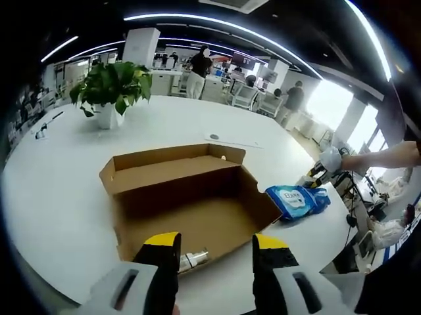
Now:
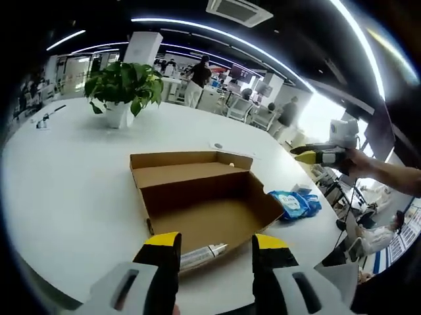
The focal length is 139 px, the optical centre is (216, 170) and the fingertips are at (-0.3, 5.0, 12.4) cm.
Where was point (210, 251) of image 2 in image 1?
[186, 259]
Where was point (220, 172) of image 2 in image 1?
[208, 169]
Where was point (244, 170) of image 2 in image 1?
[235, 165]
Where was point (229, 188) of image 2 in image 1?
[220, 185]
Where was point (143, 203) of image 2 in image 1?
[115, 209]
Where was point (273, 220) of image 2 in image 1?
[272, 221]
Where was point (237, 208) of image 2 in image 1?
[231, 208]
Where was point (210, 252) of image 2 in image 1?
[186, 260]
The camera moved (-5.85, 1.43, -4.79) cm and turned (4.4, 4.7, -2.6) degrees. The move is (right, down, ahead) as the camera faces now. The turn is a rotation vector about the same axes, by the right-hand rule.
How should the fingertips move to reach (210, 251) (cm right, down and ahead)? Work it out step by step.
In image 1: (186, 259)
Lens distortion: too large to triangulate
Estimated depth ≈ 22.8 cm
Right of the camera ≈ -1.3 cm
Down from the camera ≈ 15.0 cm
From the fingertips = (right, down, depth) − fingertips = (-1.3, 15.0, 22.8) − (-0.3, 5.0, 12.4) = (-1.0, 10.0, 10.4) cm
If I closed now, would that point be between the fingertips? no
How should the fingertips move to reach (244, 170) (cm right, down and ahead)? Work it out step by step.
In image 1: (235, 165)
Lens distortion: small
Without the rotation = (235, 165) rotated by (-4.4, -4.7, 2.6) degrees = (223, 176)
Disparity in x = 223 − 244 = -21 px
Pixels from centre = 223 − 216 = 7 px
Depth = (focal length × move right − pixels from centre × move ahead) ÷ disparity = (139 × (-5.85) − 7 × (-4.79)) ÷ (-21) = (-813.15 − (-33.53)) ÷ (-21) = -779.62 ÷ (-21) = 37.1 cm
Right of the camera = (x − centre x) × depth ÷ focal length = (244 − 216) × 37.1 ÷ 139 = 7.5 cm
Down from the camera = (y − centre y) × depth ÷ focal length = (170 − 170) × 37.1 ÷ 139 = 0.0 cm
From the fingertips = (right, down, depth) − fingertips = (7.5, 0.0, 37.1) − (-0.3, 5.0, 12.4) = (7.8, -5.0, 24.7) cm
If I closed now, would that point be between the fingertips? no
